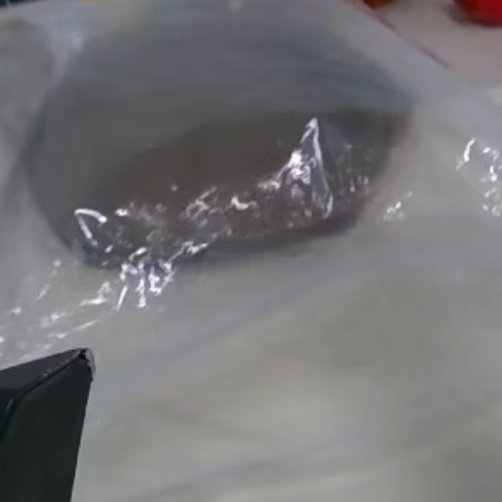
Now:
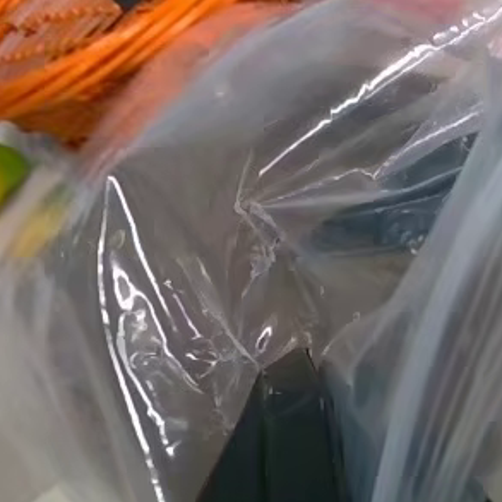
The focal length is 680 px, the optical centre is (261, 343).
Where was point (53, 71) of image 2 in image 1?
out of view
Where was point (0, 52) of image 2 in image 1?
out of view
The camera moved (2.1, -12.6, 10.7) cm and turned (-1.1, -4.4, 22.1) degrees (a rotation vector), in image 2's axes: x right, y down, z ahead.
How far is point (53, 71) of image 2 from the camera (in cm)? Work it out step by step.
Match in image 1: out of view, so can't triangulate
Depth by eye ≈ 32.0 cm
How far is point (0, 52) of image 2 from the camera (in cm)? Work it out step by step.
Match in image 1: out of view, so can't triangulate
Depth by eye ≈ 45.1 cm
